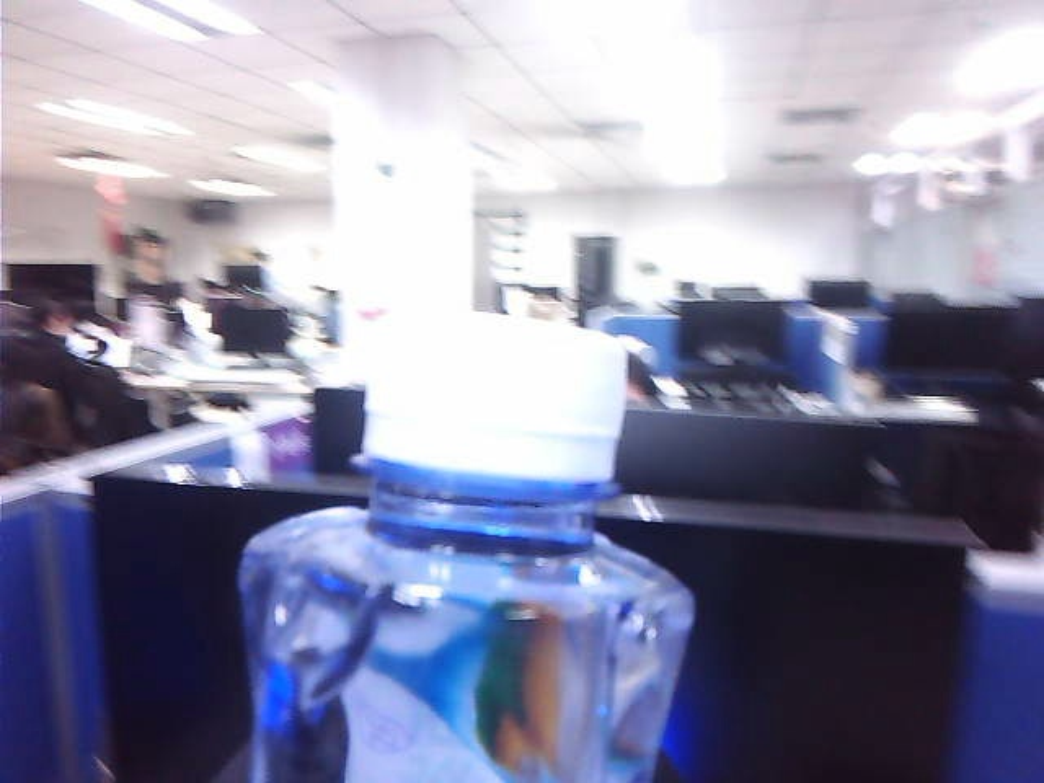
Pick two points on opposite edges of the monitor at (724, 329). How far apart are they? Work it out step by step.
Real size ≈ 46.7 cm
Edge pixels: (681, 329), (783, 329)
Size in pixels = 783 - 681 = 102 px
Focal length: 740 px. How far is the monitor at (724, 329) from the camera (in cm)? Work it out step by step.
Distance = focal length · real size / size in pixels = 740 · 46.7 / 102 = 338.8 cm
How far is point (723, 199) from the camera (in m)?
6.540
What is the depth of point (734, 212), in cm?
654.2
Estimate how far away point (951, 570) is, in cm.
47.6
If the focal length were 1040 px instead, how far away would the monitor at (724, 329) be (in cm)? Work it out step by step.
Distance = focal length · real size / size in pixels = 1040 · 46.7 / 102 = 476.2 cm
